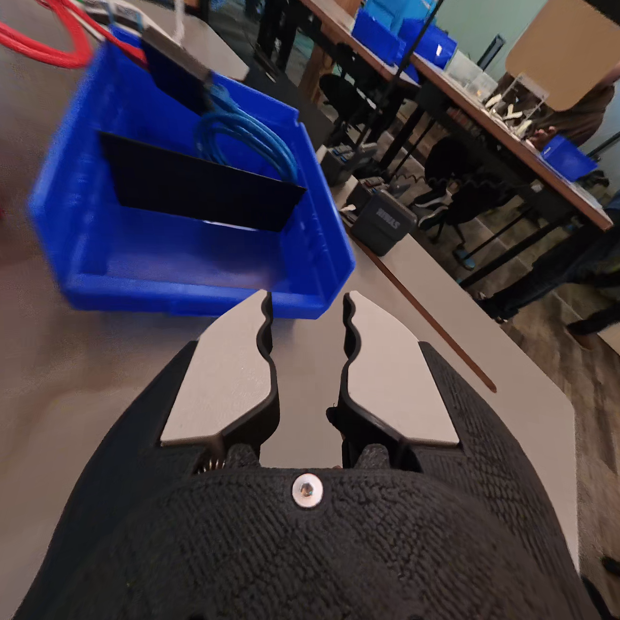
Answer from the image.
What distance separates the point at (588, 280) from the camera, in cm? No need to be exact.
296

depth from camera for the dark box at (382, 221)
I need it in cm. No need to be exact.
40

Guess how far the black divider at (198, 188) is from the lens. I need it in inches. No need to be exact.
11

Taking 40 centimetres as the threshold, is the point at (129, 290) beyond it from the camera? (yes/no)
no

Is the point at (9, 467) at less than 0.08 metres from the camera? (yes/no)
no

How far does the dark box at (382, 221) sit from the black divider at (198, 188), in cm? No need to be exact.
26

